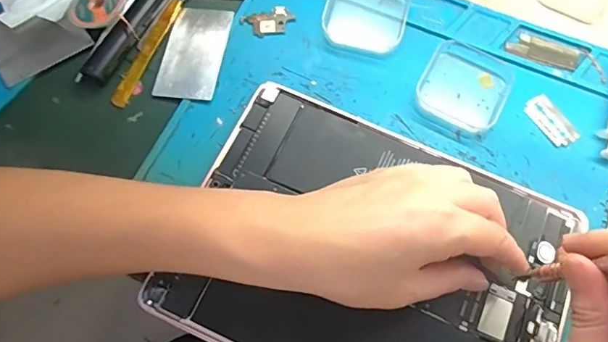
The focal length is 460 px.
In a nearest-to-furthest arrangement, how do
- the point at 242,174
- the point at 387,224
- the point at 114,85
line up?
the point at 387,224 → the point at 242,174 → the point at 114,85

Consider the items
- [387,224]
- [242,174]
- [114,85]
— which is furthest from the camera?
[114,85]

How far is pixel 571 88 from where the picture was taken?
0.333m

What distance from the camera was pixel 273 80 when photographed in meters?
0.351

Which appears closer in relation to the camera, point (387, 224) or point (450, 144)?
point (387, 224)

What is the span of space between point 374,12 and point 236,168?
167 mm

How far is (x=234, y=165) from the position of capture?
0.327 metres

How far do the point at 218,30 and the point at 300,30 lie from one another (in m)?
0.064

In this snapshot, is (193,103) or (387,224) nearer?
(387,224)

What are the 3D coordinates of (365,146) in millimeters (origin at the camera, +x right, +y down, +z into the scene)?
(45, -18, 327)

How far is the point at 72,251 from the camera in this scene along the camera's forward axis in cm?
24.8

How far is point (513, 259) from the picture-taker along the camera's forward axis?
0.261 metres

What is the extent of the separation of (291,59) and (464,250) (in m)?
0.199

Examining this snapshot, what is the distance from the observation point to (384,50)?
354mm

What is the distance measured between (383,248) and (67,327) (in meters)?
1.072

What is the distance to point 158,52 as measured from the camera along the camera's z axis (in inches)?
14.27

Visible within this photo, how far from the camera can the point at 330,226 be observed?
0.234 m

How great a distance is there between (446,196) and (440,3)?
19.0 centimetres

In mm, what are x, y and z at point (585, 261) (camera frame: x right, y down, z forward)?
(128, 41, 200)

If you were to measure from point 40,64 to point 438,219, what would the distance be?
31.0 centimetres

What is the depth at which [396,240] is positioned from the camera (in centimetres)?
22.5

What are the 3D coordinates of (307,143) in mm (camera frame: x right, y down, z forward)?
(4, -20, 329)

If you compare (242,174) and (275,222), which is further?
(242,174)
